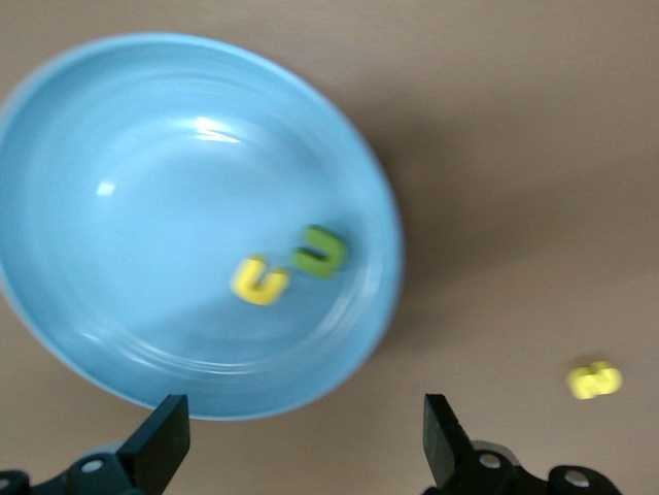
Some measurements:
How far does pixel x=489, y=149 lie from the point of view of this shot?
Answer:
It's about 7.7 inches away.
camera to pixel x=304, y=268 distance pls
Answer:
It's 8.1 inches away.
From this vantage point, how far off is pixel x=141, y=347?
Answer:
Roughly 8.9 inches from the viewpoint.
